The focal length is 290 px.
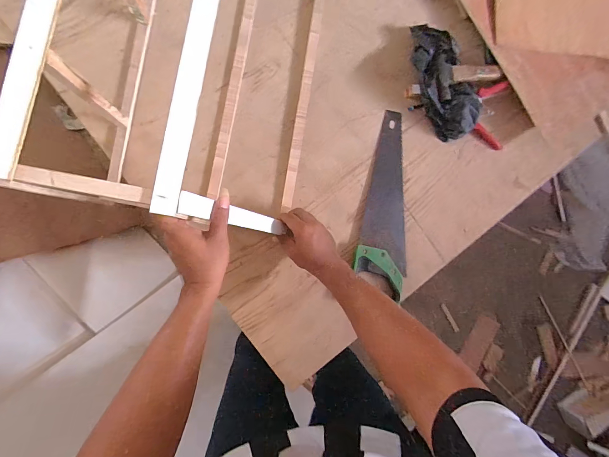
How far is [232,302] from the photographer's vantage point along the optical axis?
588 millimetres

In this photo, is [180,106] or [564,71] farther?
[564,71]

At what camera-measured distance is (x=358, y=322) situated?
0.448 m

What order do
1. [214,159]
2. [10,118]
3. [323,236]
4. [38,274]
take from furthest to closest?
[38,274]
[214,159]
[323,236]
[10,118]

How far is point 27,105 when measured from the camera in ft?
1.124

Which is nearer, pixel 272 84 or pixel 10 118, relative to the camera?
pixel 10 118

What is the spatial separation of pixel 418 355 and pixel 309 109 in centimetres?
49.0

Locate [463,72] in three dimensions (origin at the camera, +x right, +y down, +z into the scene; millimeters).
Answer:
(334, -328, 617)

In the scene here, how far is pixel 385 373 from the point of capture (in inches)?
15.88

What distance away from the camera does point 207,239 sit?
15.86 inches

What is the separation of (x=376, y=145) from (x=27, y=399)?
40.13 inches

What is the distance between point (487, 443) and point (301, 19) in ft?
2.428

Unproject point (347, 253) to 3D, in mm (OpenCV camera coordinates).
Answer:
(90, 51, 608)

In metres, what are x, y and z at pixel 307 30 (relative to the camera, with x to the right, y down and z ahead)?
(0.006, -0.413, 0.612)

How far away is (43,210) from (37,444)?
0.645 meters

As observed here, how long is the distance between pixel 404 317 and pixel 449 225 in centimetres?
32.0

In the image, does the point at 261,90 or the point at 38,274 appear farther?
the point at 38,274

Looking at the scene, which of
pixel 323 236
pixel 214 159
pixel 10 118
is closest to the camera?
pixel 10 118

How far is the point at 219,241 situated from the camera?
40.9 cm

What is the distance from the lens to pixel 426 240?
2.104 feet

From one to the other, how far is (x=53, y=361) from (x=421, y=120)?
111.9 cm

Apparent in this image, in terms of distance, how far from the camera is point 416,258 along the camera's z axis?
2.097 ft

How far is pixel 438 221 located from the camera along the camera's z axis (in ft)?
2.103
